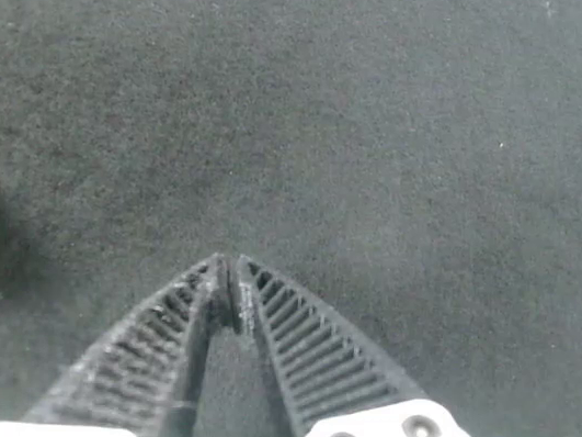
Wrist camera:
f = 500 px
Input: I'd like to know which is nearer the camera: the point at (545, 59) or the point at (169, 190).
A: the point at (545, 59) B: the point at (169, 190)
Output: B
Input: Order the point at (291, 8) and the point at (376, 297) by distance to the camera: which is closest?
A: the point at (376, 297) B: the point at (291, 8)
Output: A
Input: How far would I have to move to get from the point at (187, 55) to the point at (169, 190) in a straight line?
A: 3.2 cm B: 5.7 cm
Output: B
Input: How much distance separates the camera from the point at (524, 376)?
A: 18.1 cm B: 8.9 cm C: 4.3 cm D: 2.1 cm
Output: A
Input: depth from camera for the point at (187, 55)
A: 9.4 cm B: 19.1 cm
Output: B
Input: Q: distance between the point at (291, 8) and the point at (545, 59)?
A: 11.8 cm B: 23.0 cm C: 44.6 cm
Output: A
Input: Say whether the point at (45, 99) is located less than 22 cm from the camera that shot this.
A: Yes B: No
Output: A
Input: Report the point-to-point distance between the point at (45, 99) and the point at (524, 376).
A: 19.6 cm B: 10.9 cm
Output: A
